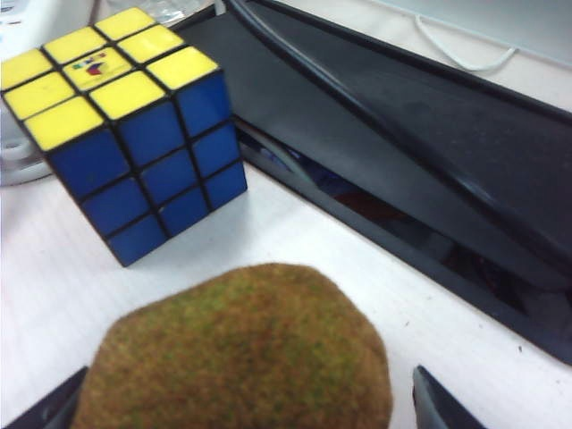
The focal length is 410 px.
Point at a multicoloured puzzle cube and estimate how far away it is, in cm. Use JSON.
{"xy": [130, 130], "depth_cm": 11.6}
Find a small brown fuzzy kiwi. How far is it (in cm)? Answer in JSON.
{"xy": [238, 352], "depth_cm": 7.8}
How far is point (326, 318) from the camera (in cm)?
8.5
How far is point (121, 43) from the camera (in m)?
0.14
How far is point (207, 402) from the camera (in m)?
0.07
